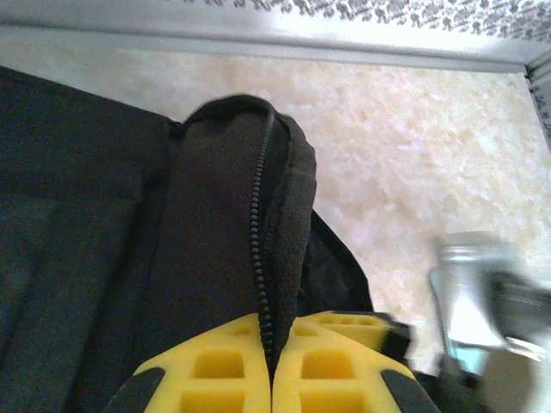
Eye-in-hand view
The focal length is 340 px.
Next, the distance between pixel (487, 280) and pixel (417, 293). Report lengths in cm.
about 34.1 cm

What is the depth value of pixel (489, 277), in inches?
about 4.7 in

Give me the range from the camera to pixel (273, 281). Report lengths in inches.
about 3.3 in

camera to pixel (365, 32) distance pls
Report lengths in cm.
about 48.1 cm

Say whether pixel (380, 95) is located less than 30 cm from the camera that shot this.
no

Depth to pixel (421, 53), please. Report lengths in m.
about 0.538 m

